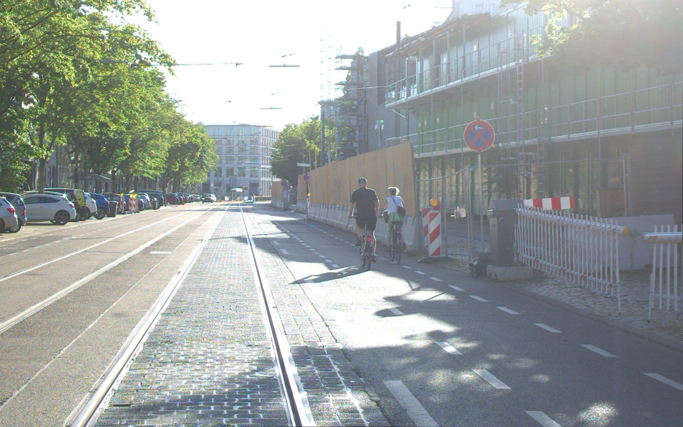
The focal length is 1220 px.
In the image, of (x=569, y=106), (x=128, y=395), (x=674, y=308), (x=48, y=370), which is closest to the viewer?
(x=128, y=395)

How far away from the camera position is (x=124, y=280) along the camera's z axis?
67.7 ft

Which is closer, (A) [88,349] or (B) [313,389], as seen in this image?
(B) [313,389]

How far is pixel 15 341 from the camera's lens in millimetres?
12395

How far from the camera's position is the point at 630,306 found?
54.1 ft

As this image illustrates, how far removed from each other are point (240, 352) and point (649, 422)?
440 centimetres

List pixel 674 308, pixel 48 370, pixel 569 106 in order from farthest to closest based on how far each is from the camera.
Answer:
pixel 569 106 > pixel 674 308 > pixel 48 370

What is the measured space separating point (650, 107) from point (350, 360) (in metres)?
27.0

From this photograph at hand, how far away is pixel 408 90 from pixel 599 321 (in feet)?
157

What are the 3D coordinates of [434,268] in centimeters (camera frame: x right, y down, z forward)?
(202, 124, 2574)

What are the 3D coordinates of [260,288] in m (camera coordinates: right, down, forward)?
(-1.25, 1.25, 19.46)

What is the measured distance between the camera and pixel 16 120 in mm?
49970

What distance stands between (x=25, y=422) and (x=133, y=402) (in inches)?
43.2

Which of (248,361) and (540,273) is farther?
(540,273)

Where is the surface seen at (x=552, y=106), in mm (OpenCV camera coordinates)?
(7065, -3386, 40352)

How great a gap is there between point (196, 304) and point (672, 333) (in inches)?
249

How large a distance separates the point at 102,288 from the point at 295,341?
719 cm

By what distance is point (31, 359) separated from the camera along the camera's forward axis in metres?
11.0

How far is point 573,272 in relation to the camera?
18.0m

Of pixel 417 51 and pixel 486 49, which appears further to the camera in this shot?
pixel 417 51

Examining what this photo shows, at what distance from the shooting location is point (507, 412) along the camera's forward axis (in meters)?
8.74

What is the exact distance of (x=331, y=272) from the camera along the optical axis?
23.4m

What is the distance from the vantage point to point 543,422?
329 inches
